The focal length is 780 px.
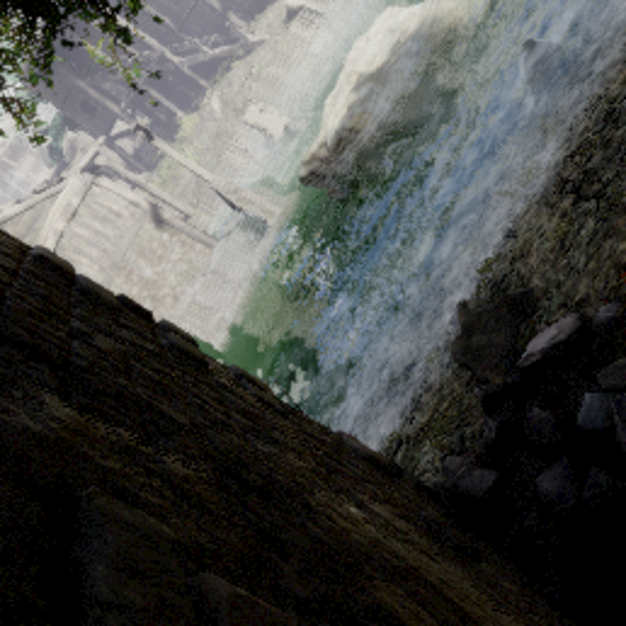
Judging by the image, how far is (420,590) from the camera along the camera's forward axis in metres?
3.87

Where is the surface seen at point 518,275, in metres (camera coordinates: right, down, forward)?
(2.77, -0.51, 11.63)

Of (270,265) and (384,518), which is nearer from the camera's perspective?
(384,518)

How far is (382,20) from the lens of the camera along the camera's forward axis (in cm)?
2417

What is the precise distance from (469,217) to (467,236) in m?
0.63

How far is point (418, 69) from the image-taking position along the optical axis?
69.8 feet

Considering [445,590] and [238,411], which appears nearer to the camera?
[445,590]

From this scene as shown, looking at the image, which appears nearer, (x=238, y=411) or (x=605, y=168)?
(x=238, y=411)

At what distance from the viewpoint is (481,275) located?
12.8 metres

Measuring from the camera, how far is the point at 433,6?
21860mm

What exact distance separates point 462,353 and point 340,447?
4.70m

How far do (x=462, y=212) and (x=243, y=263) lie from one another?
13.5 metres

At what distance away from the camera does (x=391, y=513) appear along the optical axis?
17.9ft

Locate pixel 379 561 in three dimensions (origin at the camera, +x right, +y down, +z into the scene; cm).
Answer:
(30, 122, 388)

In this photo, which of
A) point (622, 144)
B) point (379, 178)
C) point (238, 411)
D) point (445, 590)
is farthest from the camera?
point (379, 178)

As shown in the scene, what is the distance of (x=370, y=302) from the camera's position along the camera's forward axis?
17.8 metres

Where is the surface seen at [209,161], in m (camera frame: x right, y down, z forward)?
(-5.08, -7.26, 37.21)

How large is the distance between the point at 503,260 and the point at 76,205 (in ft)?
65.8

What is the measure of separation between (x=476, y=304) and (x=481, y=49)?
36.6 ft

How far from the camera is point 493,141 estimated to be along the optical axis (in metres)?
16.3

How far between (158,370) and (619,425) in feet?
11.9

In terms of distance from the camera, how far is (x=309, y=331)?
20318 millimetres

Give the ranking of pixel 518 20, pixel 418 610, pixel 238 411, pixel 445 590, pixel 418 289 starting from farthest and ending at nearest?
pixel 518 20 → pixel 418 289 → pixel 238 411 → pixel 445 590 → pixel 418 610
